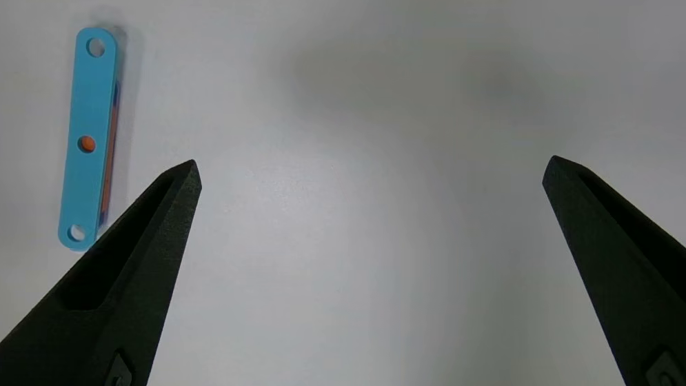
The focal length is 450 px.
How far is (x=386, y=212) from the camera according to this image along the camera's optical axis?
258 mm

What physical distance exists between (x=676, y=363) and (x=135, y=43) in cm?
25.3

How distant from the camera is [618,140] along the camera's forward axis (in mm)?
253

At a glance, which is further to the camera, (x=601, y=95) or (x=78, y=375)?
(x=601, y=95)

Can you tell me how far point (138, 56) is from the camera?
23.6cm

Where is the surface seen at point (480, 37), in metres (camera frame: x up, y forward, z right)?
(0.083, 0.239, 0.073)

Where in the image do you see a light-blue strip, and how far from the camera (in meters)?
(87, 139), 0.238 meters

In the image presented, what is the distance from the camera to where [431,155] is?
0.827 ft

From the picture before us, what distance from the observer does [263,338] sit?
272 millimetres

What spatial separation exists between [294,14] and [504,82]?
0.388 ft

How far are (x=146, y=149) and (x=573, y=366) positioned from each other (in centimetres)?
28.9

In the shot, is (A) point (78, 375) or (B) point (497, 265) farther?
(B) point (497, 265)

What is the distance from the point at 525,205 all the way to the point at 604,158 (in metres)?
0.051

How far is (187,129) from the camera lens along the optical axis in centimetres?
24.5

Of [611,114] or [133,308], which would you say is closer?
[133,308]

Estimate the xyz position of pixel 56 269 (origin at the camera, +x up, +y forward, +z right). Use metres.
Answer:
(-0.045, 0.262, -0.169)

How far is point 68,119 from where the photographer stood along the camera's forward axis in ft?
0.795

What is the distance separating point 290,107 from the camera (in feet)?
0.800
